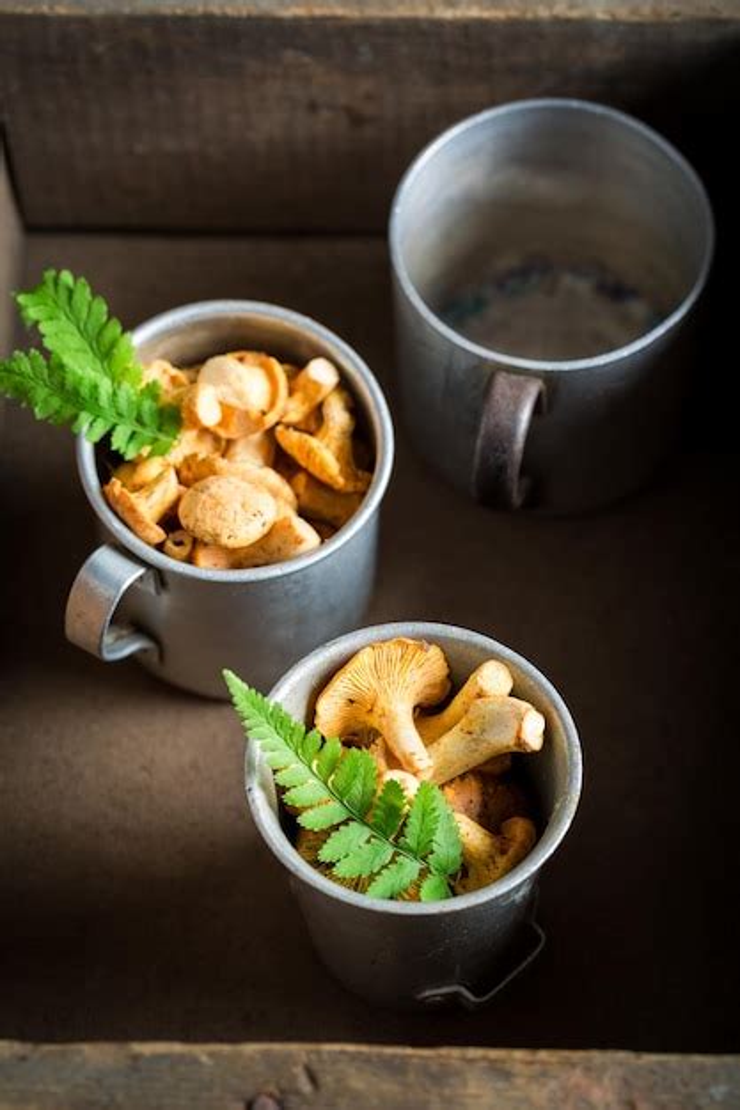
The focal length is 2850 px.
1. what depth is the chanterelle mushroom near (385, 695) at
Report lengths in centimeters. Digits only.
69.8
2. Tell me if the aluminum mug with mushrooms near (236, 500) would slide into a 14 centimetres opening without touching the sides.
yep
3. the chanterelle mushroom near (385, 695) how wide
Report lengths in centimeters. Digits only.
3.5
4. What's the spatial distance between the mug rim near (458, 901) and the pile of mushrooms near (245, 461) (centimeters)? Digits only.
14.4
